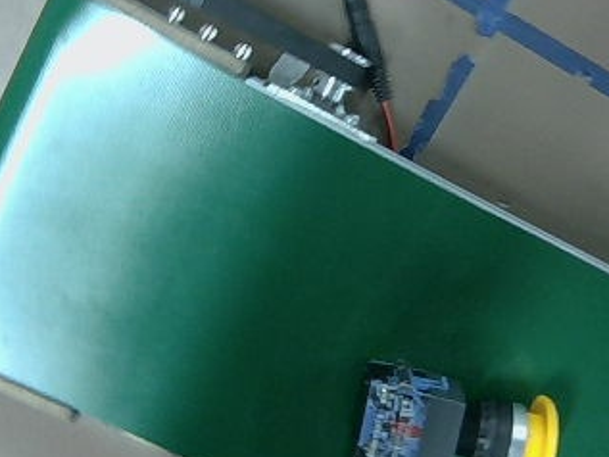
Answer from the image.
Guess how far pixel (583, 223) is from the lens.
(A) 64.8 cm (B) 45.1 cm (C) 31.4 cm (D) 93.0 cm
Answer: B
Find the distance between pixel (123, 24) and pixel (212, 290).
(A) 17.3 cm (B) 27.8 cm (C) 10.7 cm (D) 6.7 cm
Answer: C
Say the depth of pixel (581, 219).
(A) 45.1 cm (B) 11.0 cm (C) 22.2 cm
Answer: A
